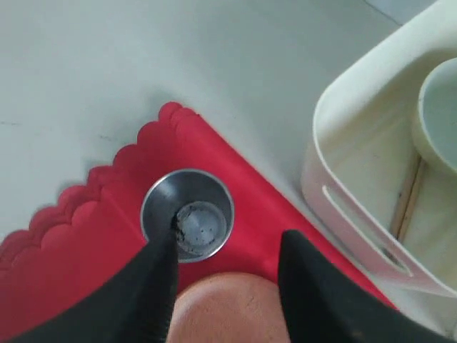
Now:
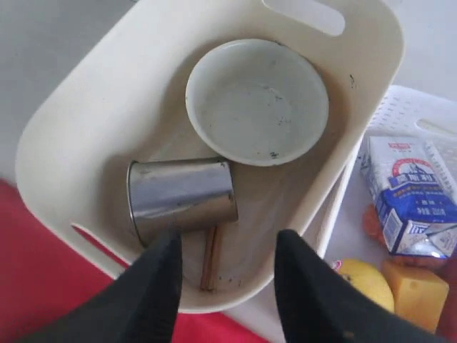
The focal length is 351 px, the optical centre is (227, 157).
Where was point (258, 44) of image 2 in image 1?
out of view
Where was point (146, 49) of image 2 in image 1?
[410, 45]
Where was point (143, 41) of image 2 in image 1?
[416, 37]
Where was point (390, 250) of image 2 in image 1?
out of view
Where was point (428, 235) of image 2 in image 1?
out of view
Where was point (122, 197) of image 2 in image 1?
hidden
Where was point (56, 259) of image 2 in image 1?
[245, 204]
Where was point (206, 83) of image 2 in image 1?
[430, 87]
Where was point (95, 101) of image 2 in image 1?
[360, 81]
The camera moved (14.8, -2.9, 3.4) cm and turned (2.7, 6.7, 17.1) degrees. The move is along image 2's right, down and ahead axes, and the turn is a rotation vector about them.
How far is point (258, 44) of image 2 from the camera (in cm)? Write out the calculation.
In image 1: out of view, so can't triangulate
Estimated depth ≈ 32.8 cm
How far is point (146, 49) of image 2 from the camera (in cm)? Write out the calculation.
In image 1: (410, 45)
Lens distortion: small
Without the rotation = (410, 45) rotated by (-2.7, -6.7, -17.1) degrees = (323, 28)
Shift in x = 323 − 146 = 177 px
Pixels from centre = 323 − 227 = 96 px
Depth = (focal length × move right − pixels from centre × move ahead) ÷ shift = (351 × 14.8 − 96 × 3.4) ÷ 177 = (5194.8 − 326.4) ÷ 177 = 4868.4 ÷ 177 = 27.5 cm
